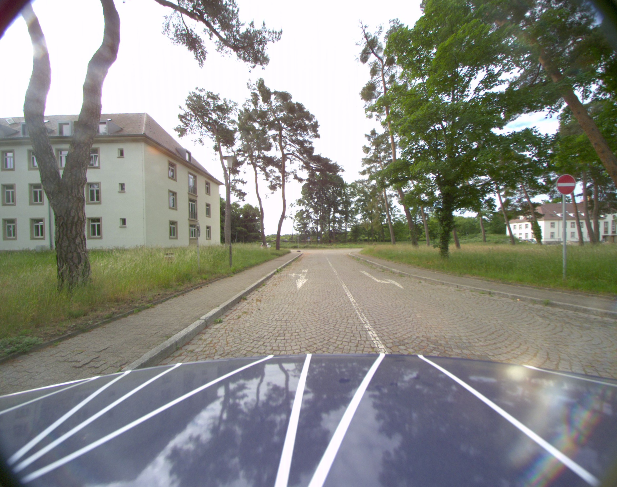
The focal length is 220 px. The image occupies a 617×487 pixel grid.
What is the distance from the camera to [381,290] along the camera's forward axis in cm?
723

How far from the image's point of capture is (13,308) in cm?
422

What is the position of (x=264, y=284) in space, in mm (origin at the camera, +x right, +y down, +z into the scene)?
(-1800, 1527, 8679)

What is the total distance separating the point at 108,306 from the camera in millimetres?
4596

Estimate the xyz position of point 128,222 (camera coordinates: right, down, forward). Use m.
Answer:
(-18.07, -2.29, 21.57)

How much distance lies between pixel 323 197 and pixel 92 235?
65.7m

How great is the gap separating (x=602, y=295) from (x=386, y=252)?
43.2ft

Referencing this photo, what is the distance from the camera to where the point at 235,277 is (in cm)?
976

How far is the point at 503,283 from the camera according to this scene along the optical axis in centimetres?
735

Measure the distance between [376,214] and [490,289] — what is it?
112 ft

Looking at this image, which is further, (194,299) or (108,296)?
(194,299)

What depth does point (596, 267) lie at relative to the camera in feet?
20.1

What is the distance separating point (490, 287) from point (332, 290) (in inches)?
208

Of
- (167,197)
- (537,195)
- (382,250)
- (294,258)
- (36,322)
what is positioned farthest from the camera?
(167,197)

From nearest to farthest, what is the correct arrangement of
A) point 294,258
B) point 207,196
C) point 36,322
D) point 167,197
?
point 36,322, point 294,258, point 167,197, point 207,196

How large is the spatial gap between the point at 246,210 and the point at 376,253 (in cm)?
6540

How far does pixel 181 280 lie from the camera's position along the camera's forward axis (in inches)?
277

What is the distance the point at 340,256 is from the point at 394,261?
907 centimetres

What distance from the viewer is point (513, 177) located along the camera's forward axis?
9.19 metres

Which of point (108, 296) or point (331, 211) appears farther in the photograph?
point (331, 211)

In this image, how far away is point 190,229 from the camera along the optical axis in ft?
95.0

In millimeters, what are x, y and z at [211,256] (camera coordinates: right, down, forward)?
(-4591, 515, 10117)
